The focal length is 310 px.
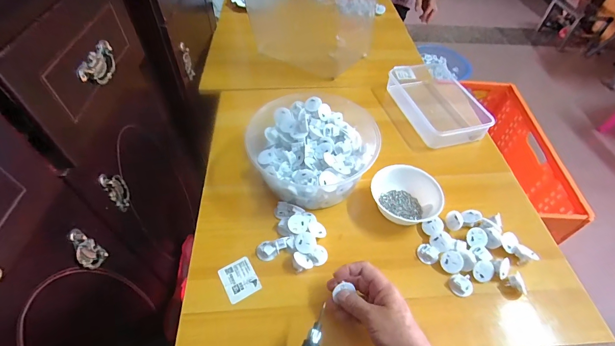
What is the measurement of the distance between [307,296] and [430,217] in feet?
0.79

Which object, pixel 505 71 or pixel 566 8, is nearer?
pixel 505 71

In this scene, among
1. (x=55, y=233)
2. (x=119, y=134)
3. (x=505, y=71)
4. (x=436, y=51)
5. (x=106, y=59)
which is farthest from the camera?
(x=505, y=71)

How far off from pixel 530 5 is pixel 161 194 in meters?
2.16

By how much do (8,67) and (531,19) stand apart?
2.30 meters

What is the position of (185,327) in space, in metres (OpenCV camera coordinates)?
(-0.167, 0.212, 0.433)

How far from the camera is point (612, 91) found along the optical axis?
1301 millimetres

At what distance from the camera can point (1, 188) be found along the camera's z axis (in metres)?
0.33

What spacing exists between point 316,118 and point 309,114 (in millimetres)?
16

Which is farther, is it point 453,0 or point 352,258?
point 453,0

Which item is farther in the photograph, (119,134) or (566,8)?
(566,8)

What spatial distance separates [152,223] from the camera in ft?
2.30

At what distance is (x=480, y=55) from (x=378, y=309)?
1.50 m

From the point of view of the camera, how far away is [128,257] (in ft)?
1.98

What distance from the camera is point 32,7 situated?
13.66 inches

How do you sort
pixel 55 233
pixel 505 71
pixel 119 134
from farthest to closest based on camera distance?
1. pixel 505 71
2. pixel 119 134
3. pixel 55 233

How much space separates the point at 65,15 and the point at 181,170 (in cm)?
47.2

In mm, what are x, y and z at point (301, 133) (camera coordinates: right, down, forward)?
(-12, -72, 572)

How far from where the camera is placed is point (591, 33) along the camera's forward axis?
1.54m

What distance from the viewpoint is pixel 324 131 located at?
586 millimetres

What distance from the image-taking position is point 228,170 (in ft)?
1.98

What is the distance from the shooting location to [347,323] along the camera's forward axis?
1.413ft

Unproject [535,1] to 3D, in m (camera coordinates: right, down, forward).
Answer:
(1.265, -0.948, 1.746)
